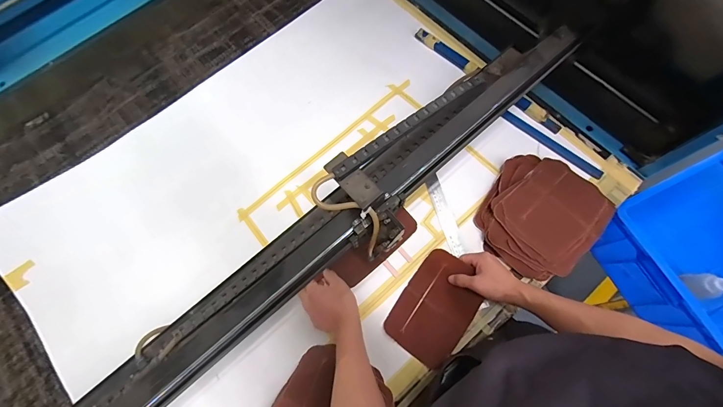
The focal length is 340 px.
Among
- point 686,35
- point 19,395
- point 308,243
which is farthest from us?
point 686,35

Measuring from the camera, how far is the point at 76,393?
1.983 ft

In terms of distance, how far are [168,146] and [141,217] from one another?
19.8 centimetres

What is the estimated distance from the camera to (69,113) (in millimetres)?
782

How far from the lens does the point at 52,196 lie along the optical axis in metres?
0.728

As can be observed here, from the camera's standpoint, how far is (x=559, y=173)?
2.208 ft

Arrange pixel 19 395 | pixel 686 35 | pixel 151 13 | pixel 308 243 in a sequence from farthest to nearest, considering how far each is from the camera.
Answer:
pixel 151 13 > pixel 686 35 > pixel 19 395 > pixel 308 243

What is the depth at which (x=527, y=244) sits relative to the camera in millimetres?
623

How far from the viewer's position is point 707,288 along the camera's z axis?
75.3 cm

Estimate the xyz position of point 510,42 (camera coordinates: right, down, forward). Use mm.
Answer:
(335, -362, 755)

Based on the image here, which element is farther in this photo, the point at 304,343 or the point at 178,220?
the point at 178,220

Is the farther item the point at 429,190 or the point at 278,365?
the point at 429,190

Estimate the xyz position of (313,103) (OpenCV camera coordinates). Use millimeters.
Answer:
(-137, -287, 961)

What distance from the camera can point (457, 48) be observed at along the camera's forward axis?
2.588 feet

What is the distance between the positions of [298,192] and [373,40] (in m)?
0.463

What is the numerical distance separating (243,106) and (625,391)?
970 mm

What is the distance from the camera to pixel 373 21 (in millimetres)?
863

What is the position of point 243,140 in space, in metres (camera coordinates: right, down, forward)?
(-0.335, -0.177, 0.953)

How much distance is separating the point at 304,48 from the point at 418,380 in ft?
2.806

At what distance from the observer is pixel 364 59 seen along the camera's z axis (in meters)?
0.900

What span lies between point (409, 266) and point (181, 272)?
1.744 feet

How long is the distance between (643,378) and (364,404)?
0.292m

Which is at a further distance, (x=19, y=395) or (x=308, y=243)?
(x=19, y=395)
